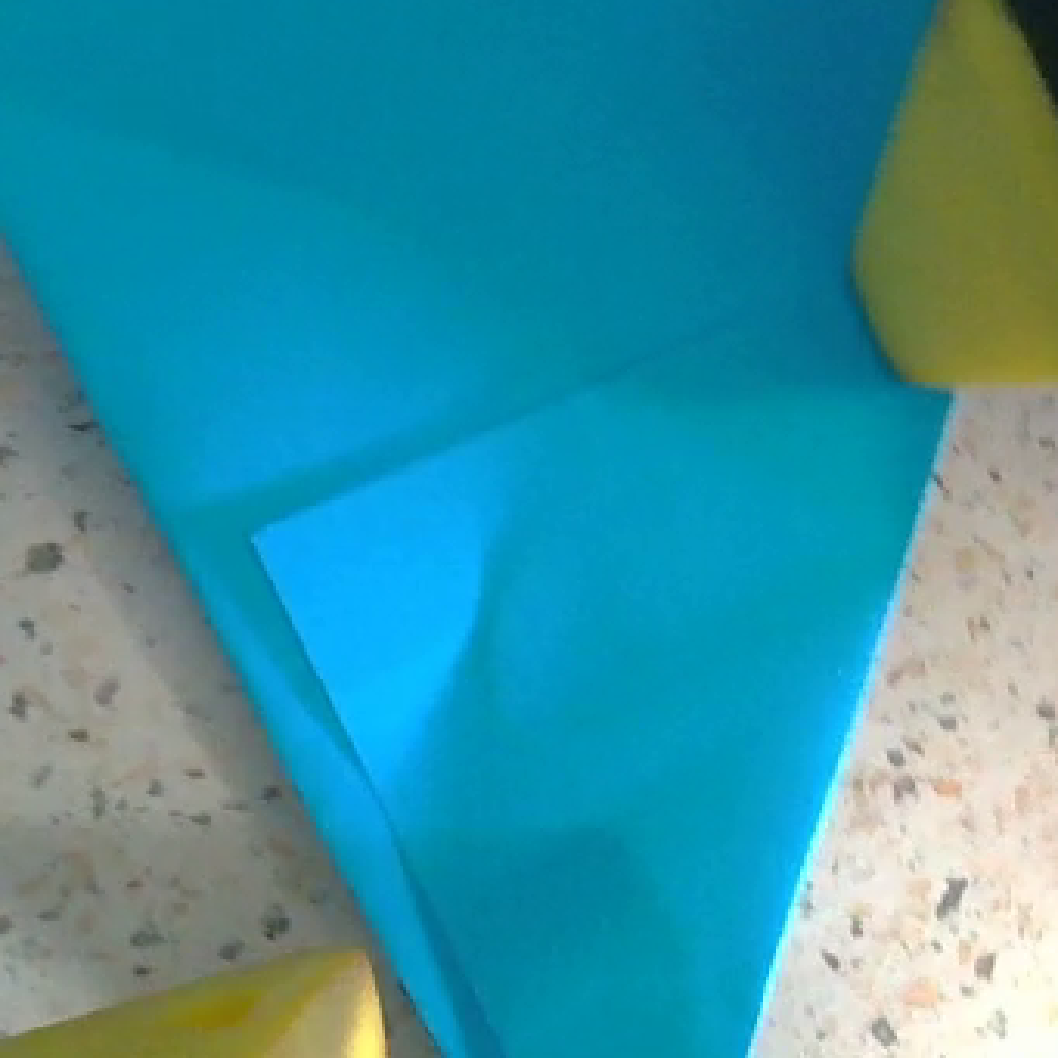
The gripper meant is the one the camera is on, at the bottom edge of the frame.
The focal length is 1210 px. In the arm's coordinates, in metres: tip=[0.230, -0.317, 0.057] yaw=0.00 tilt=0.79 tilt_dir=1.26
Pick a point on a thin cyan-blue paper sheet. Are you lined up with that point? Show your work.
Thin cyan-blue paper sheet: at (420, 175)
Spot straight below the gripper: (622, 991)
Gap right in the picture ≈ -0.028 m
Gap up in the picture ≈ 0.091 m
Picture right, in the arm's axes = (cos(yaw), sin(yaw)) = (cos(0.00), sin(0.00)) = (1.000, 0.000)
Picture up, in the arm's axes = (-sin(yaw), cos(yaw)) = (0.000, 1.000)
Move = gap right × picture right + gap up × picture up = -0.028 × (1.000, 0.000) + 0.091 × (0.000, 1.000) = (-0.028, 0.091) m
New position = tip + move = (0.230, -0.317) + (-0.028, 0.091) = (0.202, -0.226) m
Distance to move = √((-0.028)² + 0.091²) = 0.095 m
Lined up (within 0.02 m)? 0.095 ≥ 0.02, so no
